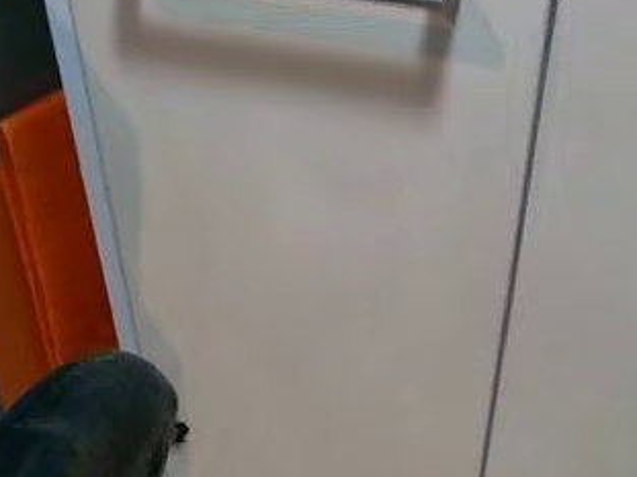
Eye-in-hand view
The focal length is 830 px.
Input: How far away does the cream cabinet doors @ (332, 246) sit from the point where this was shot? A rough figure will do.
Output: 0.51 metres.
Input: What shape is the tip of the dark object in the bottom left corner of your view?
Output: Rounded
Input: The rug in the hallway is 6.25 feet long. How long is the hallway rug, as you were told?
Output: 6.25 feet
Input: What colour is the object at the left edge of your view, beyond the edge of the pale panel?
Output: It is orange.
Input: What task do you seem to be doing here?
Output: Opening or closing a cabinet
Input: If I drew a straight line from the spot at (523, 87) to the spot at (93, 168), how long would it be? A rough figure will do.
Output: 0.29 metres.
